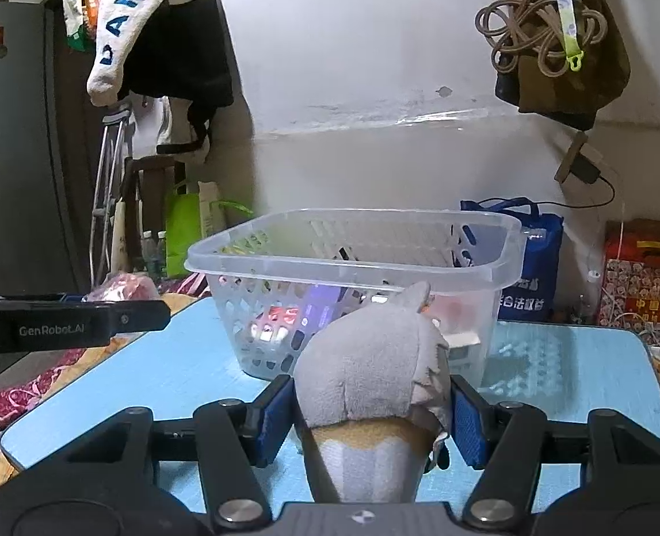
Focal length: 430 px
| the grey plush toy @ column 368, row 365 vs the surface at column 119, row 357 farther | surface at column 119, row 357 |
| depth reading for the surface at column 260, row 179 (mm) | 1317 |
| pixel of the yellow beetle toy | no yellow beetle toy visible |
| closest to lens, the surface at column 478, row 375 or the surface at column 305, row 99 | surface at column 478, row 375 |
